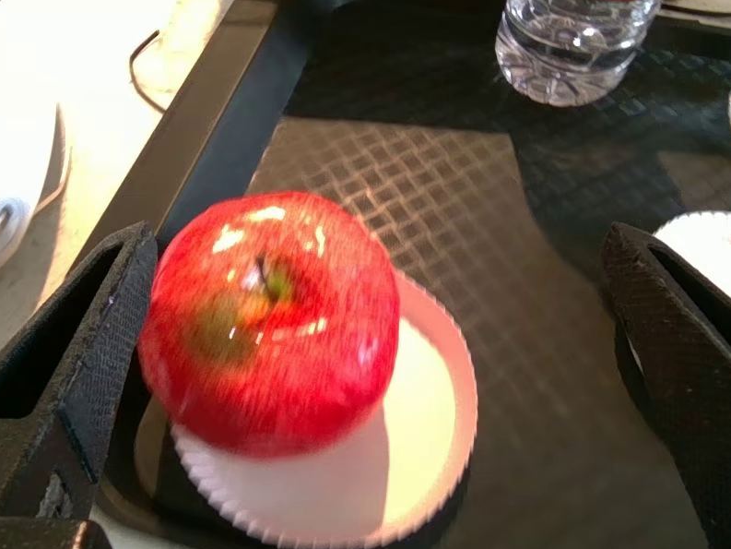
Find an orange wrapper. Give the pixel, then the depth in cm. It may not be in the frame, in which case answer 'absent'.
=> absent
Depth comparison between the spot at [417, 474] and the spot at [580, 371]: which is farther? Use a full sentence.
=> Out of the spot at [417, 474] and the spot at [580, 371], the one further from the camera is the spot at [580, 371].
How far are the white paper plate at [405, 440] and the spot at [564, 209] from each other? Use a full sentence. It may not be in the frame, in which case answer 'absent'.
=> The white paper plate at [405, 440] and the spot at [564, 209] sit about 13.4 cm from each other.
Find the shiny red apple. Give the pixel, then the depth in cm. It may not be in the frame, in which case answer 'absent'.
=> [268, 321], 15.2 cm
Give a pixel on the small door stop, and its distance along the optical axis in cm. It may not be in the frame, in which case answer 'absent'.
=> absent
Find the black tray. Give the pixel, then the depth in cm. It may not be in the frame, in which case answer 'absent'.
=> [478, 155], 28.6 cm
